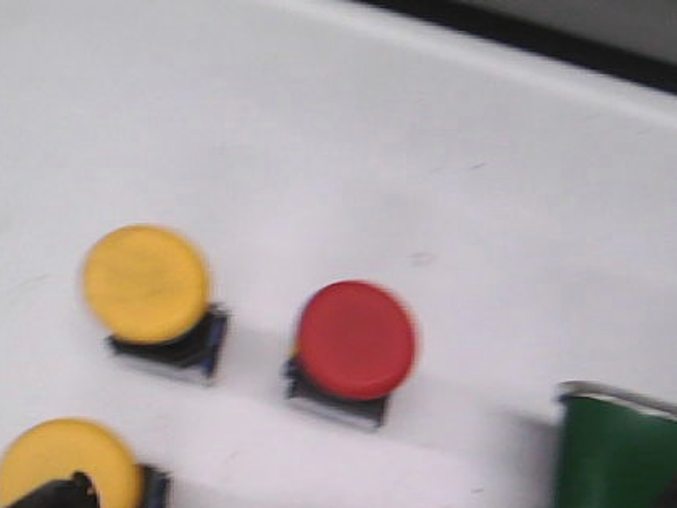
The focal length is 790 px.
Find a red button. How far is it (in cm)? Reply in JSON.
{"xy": [357, 337], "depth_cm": 24.1}
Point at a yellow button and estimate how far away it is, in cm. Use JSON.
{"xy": [145, 274], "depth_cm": 23.8}
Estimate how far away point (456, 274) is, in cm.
33.1
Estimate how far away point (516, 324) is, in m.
0.328
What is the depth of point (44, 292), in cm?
30.5
